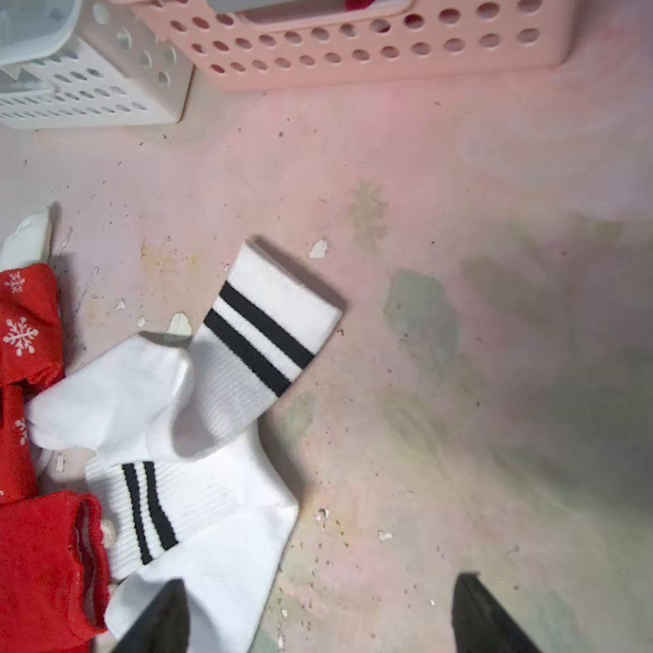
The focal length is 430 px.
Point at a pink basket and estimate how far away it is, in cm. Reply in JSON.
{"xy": [475, 14], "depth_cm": 16.9}
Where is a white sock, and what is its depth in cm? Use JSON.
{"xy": [217, 509], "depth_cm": 23.3}
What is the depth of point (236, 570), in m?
0.227
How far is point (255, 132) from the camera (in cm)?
26.4
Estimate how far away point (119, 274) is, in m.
0.298
